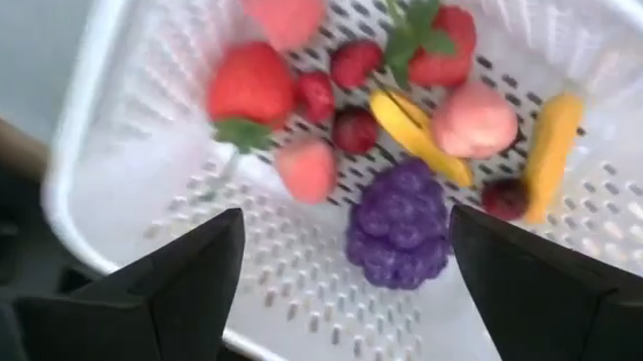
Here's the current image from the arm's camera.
Operator: In terms of real-world dimensions, which object is larger, the small dark red fruit at (355,125) or the small pink fruit at (303,159)?
Robot: small pink fruit
Operator: Given the location of the small pink fruit at (303,159), what camera-frame translation (left/right, up/down, forward/back) would bring the small dark red fruit at (355,125) to it? (Unit: centimeters) Count right and up and forward as positive.
Robot: [-2.4, -1.6, +0.4]
